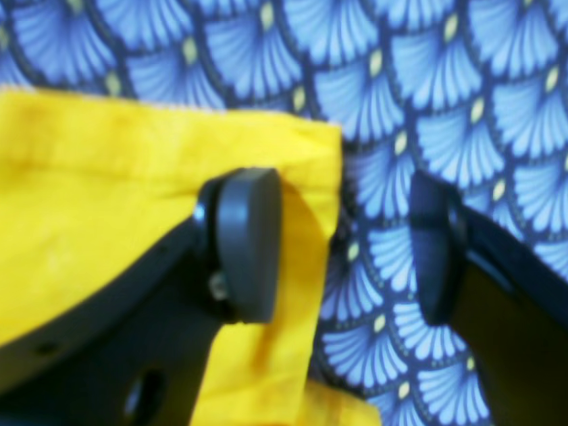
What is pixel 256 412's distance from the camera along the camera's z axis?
5.01 inches

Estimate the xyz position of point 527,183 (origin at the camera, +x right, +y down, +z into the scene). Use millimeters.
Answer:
(83, -10, 116)

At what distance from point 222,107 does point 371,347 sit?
9.7cm

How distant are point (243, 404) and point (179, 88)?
10.7 centimetres

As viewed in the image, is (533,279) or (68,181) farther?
(68,181)

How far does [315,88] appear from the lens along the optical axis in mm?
121

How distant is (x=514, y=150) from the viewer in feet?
0.378

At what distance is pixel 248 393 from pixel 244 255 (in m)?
0.067

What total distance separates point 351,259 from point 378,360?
0.038 metres

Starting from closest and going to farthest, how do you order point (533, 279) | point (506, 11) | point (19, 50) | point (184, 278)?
point (533, 279)
point (184, 278)
point (506, 11)
point (19, 50)

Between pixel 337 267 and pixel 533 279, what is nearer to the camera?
pixel 533 279

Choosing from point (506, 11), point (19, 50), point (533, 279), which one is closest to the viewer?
point (533, 279)

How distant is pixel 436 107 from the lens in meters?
0.117

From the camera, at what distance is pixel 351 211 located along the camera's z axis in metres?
0.124

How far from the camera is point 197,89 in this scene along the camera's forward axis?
0.127 m

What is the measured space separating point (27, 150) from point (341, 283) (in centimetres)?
11.1

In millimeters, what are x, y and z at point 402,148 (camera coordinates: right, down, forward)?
(40, -22, 120)

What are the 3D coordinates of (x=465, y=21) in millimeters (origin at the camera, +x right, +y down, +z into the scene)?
(59, -62, 113)

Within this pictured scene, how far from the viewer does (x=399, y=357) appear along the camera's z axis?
0.128 metres

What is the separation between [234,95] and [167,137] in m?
0.025

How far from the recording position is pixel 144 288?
0.239ft

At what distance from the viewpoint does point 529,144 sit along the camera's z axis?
0.114 meters
